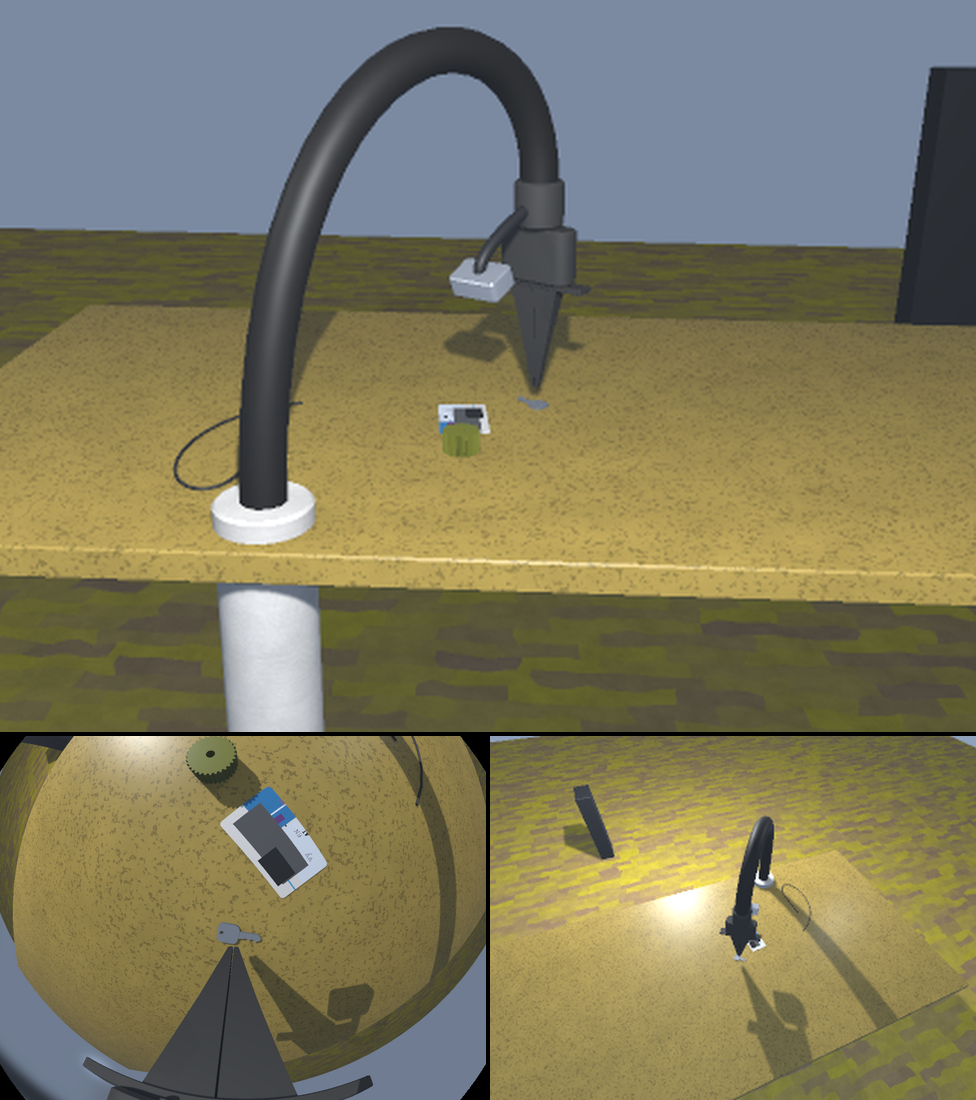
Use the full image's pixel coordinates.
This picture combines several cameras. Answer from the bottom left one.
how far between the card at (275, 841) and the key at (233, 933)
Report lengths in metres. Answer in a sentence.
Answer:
The segment joining the card at (275, 841) and the key at (233, 933) has a length of 0.092 m.
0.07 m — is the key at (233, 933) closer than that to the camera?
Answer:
No
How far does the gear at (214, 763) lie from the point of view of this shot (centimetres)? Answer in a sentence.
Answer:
From where the picture was taken, the gear at (214, 763) is about 9.0 cm away.
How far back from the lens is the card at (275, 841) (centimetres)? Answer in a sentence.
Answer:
The range from the camera to the card at (275, 841) is 13.5 cm.
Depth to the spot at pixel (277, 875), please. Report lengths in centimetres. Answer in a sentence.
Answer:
The range from the camera to the spot at pixel (277, 875) is 14.7 cm.
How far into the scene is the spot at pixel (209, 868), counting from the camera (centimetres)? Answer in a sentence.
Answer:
From the lens, the spot at pixel (209, 868) is about 14.6 cm away.
